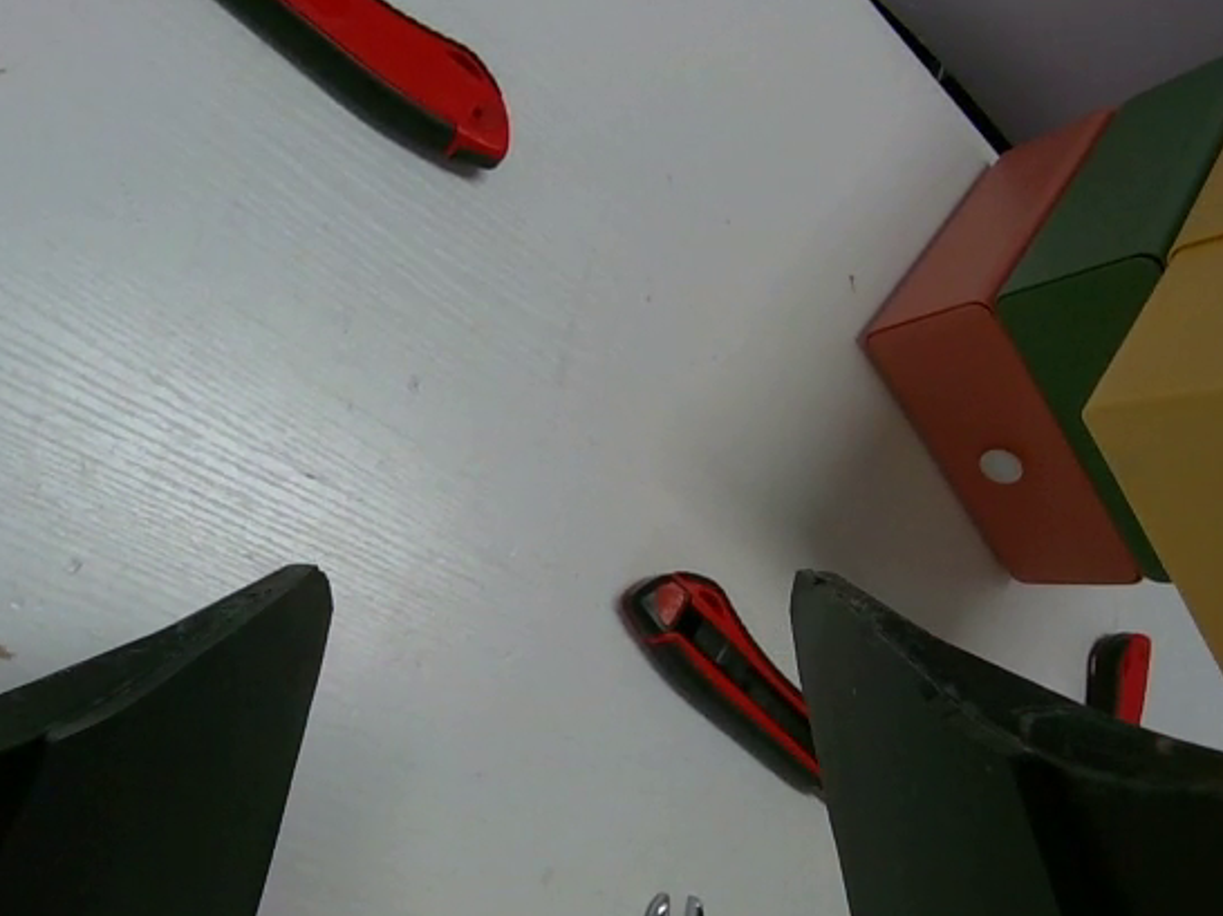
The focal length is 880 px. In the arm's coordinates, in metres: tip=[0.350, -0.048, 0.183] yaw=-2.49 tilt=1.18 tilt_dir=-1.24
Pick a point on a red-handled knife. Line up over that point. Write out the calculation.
Red-handled knife: pixel (397, 72)
Spot straight below the gripper: (265, 618)
Gap right in the image: about 0.024 m
Gap up in the image: about 0.189 m
Image right, in the arm's axes = (cos(yaw), sin(yaw)) = (cos(-2.49), sin(-2.49)) = (-0.795, -0.606)
Image up, in the arm's axes = (-sin(yaw), cos(yaw)) = (0.606, -0.795)
Move = gap right * image right + gap up * image up = 0.024 * (-0.795, -0.606) + 0.189 * (0.606, -0.795) = (0.095, -0.165) m
Goal = tip + move = (0.350, -0.048) + (0.095, -0.165) = (0.445, -0.213) m
Distance to move = sqrt(0.095^2 + (-0.165)^2) = 0.190 m
Lined up before the move (within 0.02 m)? 0.190 >= 0.02, so no
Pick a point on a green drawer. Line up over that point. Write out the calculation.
Green drawer: pixel (1069, 303)
Spot straight below the gripper: (265, 618)
Gap right in the image: about 0.292 m
Gap up in the image: about 0.137 m
Image right, in the arm's axes = (cos(yaw), sin(yaw)) = (cos(-2.49), sin(-2.49)) = (-0.795, -0.606)
Image up, in the arm's axes = (-sin(yaw), cos(yaw)) = (0.606, -0.795)
Move = gap right * image right + gap up * image up = 0.292 * (-0.795, -0.606) + 0.137 * (0.606, -0.795) = (-0.149, -0.286) m
Goal = tip + move = (0.350, -0.048) + (-0.149, -0.286) = (0.201, -0.334) m
Distance to move = sqrt((-0.149)^2 + (-0.286)^2) = 0.322 m
Lined up before the move (within 0.02 m)? 0.322 >= 0.02, so no
